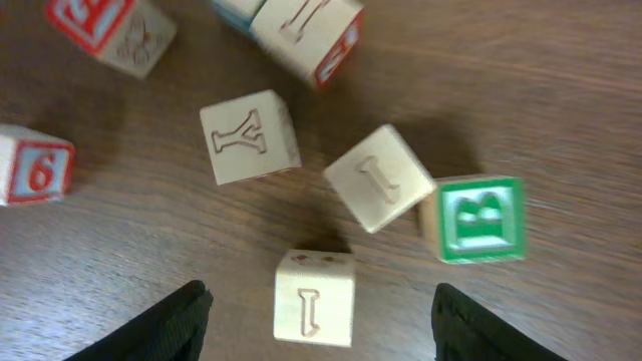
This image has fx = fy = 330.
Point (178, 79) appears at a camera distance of 16 cm.
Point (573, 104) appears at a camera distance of 14 cm.
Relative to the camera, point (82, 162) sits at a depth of 17 cm.
